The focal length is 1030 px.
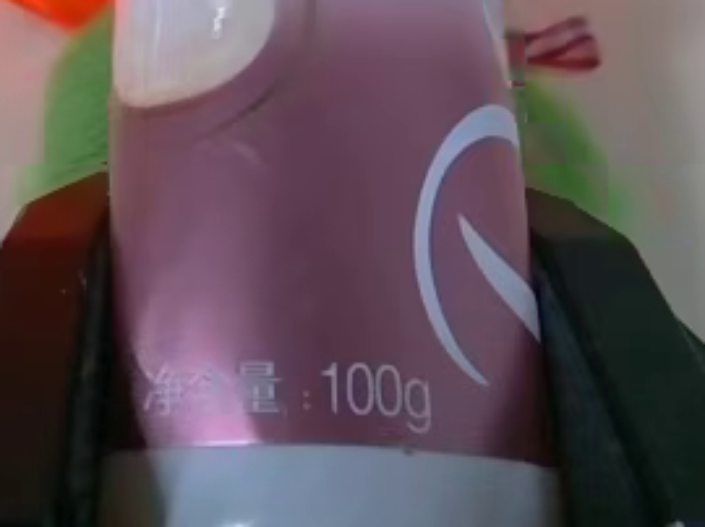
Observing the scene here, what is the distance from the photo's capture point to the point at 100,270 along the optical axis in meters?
0.077

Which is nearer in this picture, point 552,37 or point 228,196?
point 228,196

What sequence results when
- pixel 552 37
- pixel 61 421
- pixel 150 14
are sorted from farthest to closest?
pixel 552 37
pixel 150 14
pixel 61 421

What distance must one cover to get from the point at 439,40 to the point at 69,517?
44 mm

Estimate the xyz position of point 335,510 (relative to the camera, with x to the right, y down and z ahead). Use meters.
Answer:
(-0.001, 0.015, 0.066)

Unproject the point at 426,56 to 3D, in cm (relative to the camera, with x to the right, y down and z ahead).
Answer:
(0.6, -1.6, 7.8)

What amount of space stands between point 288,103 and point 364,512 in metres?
0.028

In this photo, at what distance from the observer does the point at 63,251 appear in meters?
0.076

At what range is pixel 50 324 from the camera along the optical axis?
6.9cm

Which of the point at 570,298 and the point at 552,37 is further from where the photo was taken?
the point at 552,37

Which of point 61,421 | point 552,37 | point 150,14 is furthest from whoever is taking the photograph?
point 552,37

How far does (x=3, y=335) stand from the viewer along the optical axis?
2.65 inches

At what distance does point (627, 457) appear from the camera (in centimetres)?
6.6

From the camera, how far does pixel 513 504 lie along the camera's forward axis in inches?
2.79

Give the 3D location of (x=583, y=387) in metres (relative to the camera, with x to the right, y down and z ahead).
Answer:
(0.015, 0.008, 0.072)

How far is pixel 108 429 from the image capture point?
0.071 meters

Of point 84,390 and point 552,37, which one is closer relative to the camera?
point 84,390

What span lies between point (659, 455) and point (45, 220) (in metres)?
0.047

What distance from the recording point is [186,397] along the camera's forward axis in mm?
69

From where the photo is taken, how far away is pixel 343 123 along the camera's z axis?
7.4 cm

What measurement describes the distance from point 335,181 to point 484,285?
1.3cm

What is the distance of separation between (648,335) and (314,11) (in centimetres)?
3.2
